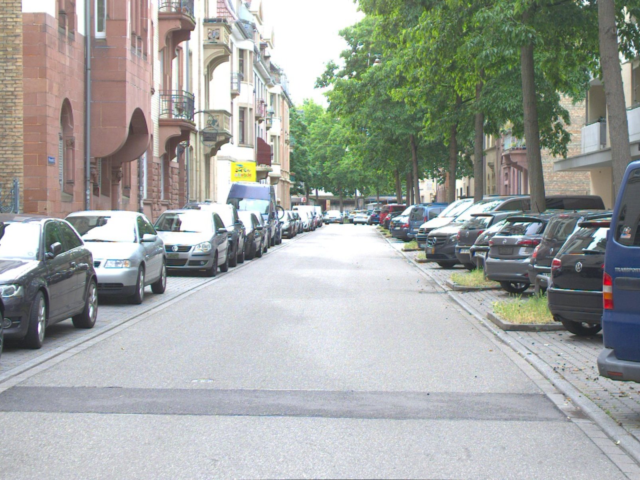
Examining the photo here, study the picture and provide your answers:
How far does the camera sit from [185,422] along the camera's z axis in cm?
970

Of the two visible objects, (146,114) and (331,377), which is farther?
(146,114)

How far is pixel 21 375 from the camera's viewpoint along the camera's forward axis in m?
12.4

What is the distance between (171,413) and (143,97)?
80.4ft

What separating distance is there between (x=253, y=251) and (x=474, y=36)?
10.7m

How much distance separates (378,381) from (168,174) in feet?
110

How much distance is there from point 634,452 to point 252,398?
3326mm

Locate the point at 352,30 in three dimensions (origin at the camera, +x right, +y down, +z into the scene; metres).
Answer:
(1.85, -11.91, 78.25)

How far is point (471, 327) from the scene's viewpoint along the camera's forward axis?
18034 mm

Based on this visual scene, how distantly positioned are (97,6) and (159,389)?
75.6 feet

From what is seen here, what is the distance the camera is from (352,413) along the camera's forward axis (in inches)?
406

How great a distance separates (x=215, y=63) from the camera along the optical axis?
5748 cm

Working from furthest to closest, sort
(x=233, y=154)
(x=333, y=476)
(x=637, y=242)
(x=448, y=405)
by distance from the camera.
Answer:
(x=233, y=154)
(x=448, y=405)
(x=637, y=242)
(x=333, y=476)

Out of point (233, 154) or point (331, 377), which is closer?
point (331, 377)

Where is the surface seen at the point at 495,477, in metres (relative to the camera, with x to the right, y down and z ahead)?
(1.03, 1.38, 8.03)

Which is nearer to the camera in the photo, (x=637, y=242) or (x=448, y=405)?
(x=637, y=242)

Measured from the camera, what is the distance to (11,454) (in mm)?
8538

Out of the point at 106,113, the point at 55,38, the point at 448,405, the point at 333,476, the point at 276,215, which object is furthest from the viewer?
the point at 276,215

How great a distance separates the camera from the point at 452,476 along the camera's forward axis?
26.3 feet

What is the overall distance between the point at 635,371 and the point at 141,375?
15.5 ft

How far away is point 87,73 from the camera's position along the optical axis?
3221 cm

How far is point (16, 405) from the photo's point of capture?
10.4 m

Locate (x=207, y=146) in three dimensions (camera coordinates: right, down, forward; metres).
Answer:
(-4.59, -3.82, 56.15)
